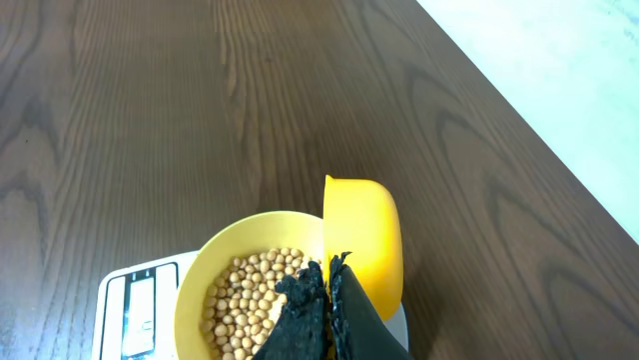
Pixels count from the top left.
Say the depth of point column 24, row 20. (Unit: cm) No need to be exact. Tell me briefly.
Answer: Point column 24, row 20 is at a depth of 46 cm.
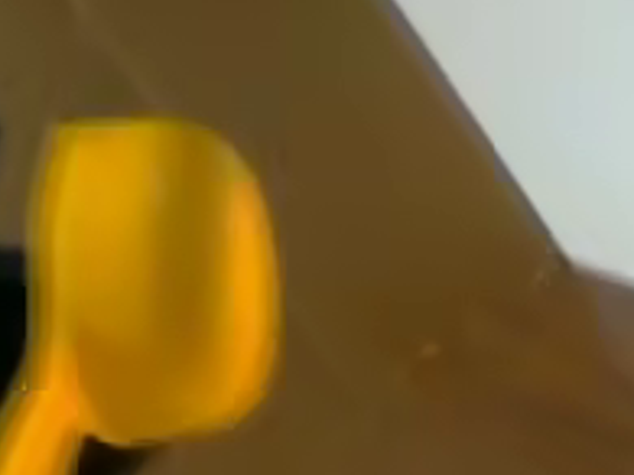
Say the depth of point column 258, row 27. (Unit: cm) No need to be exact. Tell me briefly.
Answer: Point column 258, row 27 is at a depth of 90 cm.
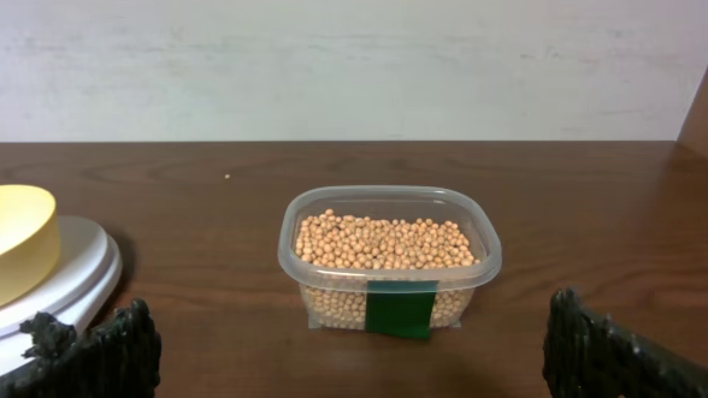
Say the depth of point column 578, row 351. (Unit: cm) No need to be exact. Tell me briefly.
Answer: Point column 578, row 351 is at a depth of 8 cm.
